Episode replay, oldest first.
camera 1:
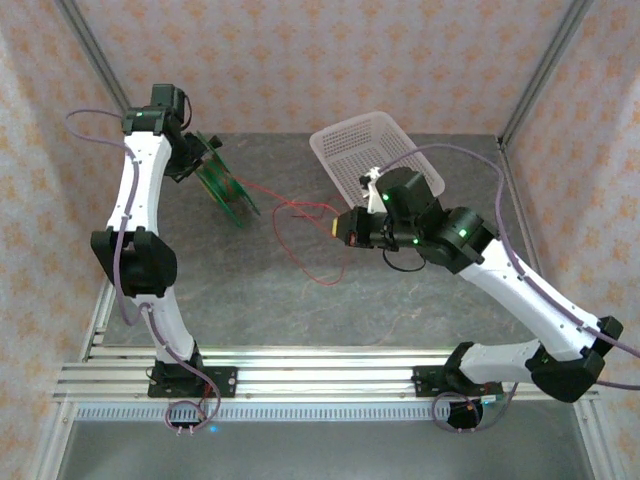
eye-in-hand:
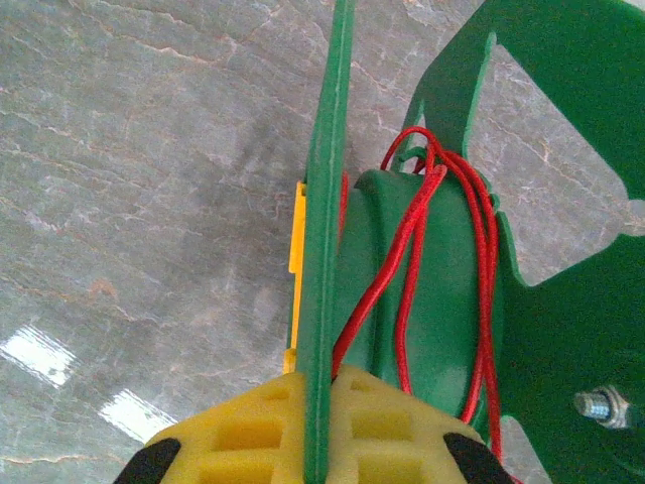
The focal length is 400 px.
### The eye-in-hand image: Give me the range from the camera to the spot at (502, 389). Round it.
5 in

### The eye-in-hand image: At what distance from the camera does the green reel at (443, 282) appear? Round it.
5 in

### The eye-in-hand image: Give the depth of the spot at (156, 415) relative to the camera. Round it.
12 in

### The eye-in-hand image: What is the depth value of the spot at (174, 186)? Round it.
11 in

